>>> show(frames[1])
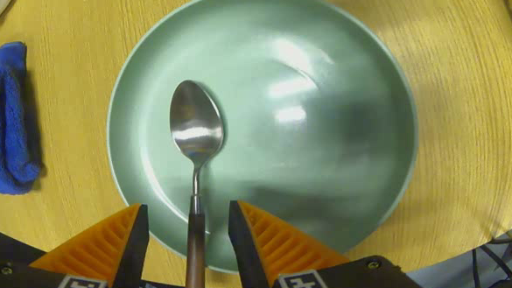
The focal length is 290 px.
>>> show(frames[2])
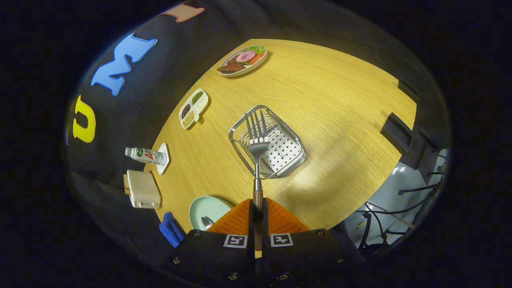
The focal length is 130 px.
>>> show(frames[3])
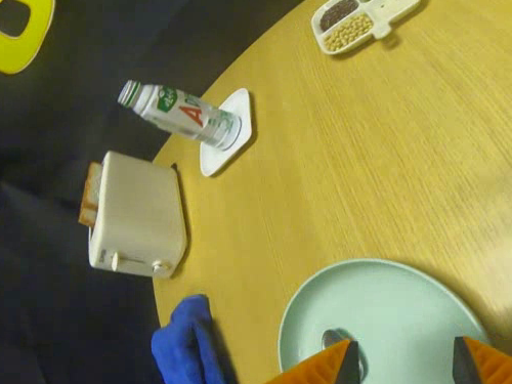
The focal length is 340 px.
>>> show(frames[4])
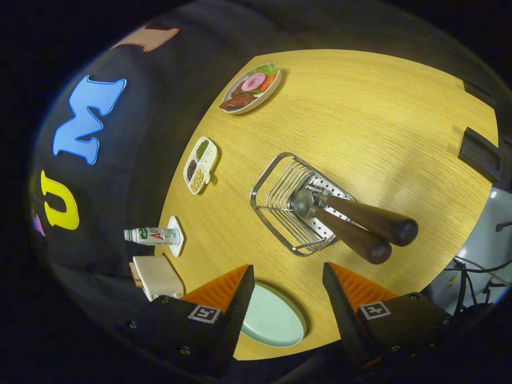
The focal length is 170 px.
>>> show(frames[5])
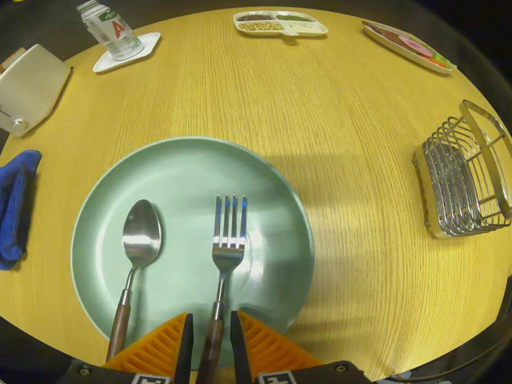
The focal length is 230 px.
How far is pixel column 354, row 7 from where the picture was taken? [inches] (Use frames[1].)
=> Roughly 5.9 in.
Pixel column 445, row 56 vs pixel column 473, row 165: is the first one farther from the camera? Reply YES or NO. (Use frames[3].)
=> YES.
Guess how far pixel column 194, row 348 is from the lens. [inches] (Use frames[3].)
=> Roughly 14.8 in.
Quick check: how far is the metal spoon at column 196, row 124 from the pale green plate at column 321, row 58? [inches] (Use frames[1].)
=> Roughly 3.5 in.
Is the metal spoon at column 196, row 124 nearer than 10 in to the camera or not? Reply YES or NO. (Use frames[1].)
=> YES.
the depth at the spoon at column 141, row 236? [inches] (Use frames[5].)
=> Roughly 6.2 in.
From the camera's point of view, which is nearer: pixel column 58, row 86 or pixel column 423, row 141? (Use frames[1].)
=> Pixel column 423, row 141.
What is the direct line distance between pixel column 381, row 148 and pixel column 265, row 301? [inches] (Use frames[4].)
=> Roughly 13.1 in.
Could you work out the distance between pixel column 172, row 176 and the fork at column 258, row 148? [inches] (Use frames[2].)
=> Roughly 16.3 in.
